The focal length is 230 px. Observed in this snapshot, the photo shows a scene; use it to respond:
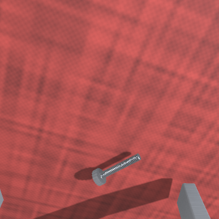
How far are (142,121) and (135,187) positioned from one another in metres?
0.05

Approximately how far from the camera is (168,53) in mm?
102

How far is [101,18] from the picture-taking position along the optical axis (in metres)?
0.10

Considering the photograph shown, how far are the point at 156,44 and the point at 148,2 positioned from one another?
0.055 ft

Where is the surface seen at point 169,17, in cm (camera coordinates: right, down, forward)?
(2.4, -3.7, 9.4)

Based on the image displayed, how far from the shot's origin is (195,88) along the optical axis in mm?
111

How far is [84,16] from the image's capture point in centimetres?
9.4

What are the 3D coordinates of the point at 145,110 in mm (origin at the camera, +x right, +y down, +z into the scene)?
(18, 1, 118)

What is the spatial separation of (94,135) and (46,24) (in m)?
0.06

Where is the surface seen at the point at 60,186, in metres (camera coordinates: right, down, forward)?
(-0.031, 0.048, 0.148)

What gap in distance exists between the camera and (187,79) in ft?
0.35

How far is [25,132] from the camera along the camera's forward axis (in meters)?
0.13

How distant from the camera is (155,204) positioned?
0.514ft

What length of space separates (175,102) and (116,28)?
0.150 ft

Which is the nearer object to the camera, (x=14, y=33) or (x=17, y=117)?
(x=14, y=33)

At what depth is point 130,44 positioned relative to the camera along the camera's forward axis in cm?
10.0

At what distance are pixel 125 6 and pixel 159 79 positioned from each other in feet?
0.12

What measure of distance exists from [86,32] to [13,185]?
107mm

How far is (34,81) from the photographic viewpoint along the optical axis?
4.31 inches
